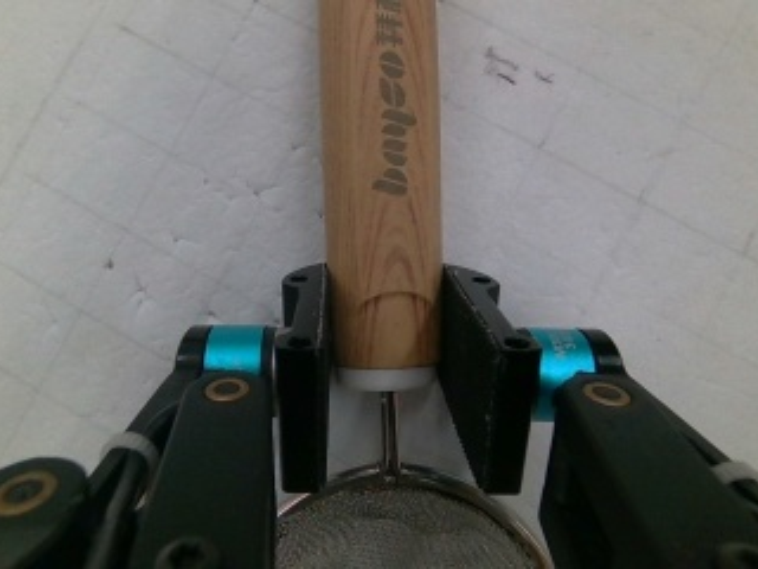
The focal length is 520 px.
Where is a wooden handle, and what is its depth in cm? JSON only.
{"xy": [375, 34], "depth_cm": 8.1}
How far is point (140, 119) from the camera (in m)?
0.12
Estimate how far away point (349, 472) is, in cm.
9.5
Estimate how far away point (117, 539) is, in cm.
5.5
